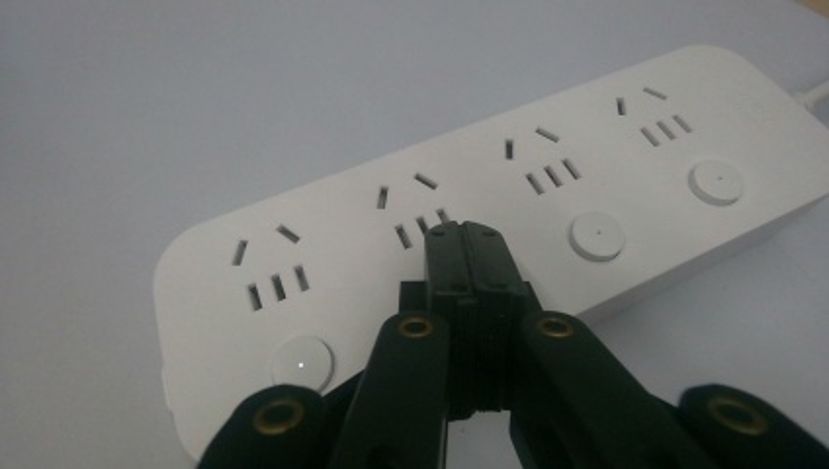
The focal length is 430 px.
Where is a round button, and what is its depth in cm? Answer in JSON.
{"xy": [597, 235], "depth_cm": 11.6}
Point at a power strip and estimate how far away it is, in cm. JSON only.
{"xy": [638, 172], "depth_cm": 12.7}
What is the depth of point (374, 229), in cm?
11.9
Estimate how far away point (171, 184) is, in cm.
16.5
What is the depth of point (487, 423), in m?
0.122
